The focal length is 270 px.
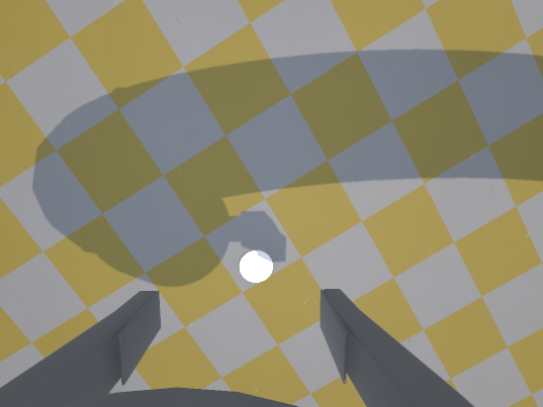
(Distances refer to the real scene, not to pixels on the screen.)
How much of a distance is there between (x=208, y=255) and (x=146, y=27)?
0.528 feet

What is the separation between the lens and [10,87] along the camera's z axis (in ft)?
0.558

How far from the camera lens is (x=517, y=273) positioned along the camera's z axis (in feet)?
0.735

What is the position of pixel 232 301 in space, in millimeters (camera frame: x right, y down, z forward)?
(-31, 77, 205)

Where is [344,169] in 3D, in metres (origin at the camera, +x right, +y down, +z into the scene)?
(0.052, -0.025, 0.199)

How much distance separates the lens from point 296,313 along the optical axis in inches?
8.34

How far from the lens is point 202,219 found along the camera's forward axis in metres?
0.194

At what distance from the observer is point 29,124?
17.4cm

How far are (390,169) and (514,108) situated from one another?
97 mm

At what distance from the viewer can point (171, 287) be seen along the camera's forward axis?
0.654 ft

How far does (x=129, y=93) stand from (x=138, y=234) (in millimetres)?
99

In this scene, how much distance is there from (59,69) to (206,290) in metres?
0.184

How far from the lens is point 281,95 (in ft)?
0.616

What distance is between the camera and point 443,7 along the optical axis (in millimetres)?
190
